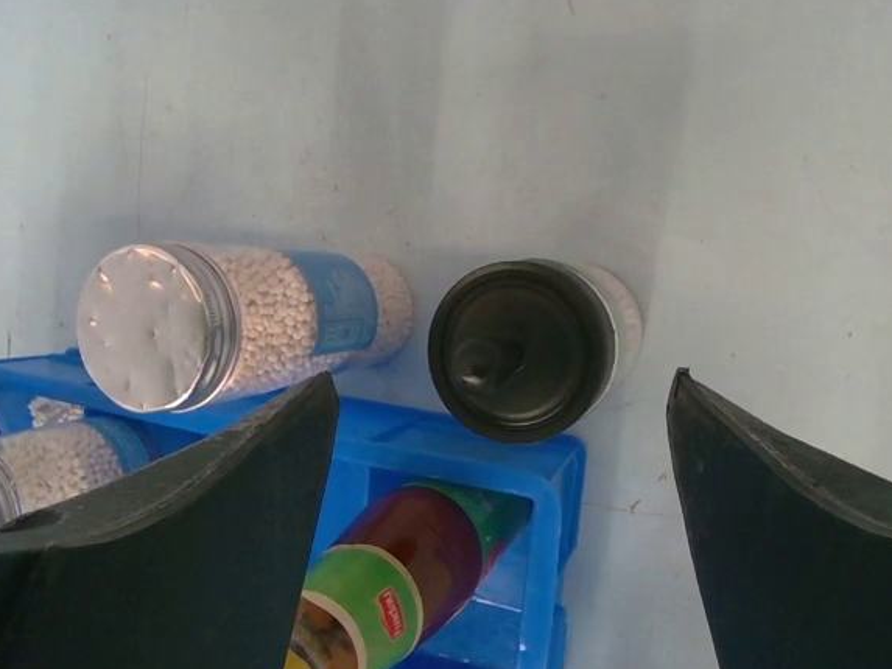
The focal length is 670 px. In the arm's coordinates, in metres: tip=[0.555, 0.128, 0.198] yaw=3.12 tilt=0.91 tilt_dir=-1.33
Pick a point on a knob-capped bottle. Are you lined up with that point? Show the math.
Knob-capped bottle: pixel (528, 349)
Going straight down, the gripper lands at: (568, 362)
Offset right in the picture ~ -0.013 m
Offset up in the picture ~ 0.005 m
Picture right, in the arm's axes = (cos(yaw), sin(yaw)) = (cos(3.12), sin(3.12)) = (-1.000, 0.022)
Picture up, in the arm's axes = (-sin(yaw), cos(yaw)) = (-0.022, -1.000)
Move = offset right * picture right + offset up * picture up = -0.013 * (-1.000, 0.022) + 0.005 * (-0.022, -1.000) = (0.013, -0.005) m
Goal = tip + move = (0.555, 0.128) + (0.013, -0.005) = (0.568, 0.123) m
Length of the move = sqrt(0.013**2 + (-0.005)**2) = 0.014 m
Lined up (within 0.02 m)? 0.014 < 0.02, so yes
